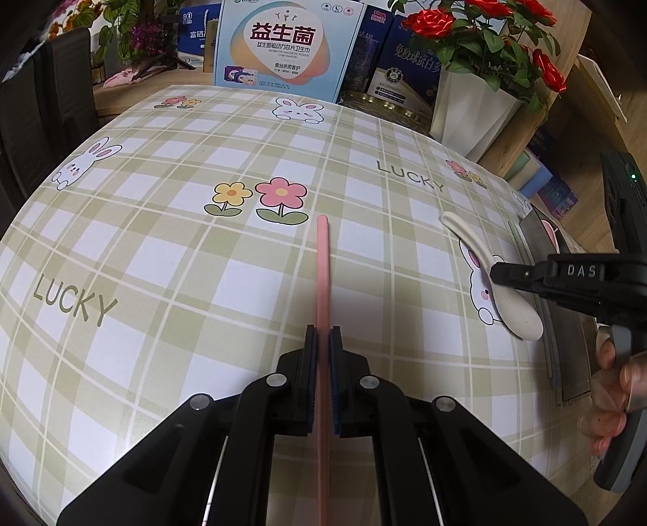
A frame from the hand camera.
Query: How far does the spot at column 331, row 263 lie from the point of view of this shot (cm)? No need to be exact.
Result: 16 cm.
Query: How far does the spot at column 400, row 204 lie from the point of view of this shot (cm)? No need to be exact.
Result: 22 cm.
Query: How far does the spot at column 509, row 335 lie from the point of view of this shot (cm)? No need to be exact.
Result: 17 cm.
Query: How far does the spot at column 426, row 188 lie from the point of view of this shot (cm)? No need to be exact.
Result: 26 cm.
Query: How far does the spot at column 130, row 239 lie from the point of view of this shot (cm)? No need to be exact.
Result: 14 cm.
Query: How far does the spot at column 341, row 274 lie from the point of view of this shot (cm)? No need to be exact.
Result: 16 cm.
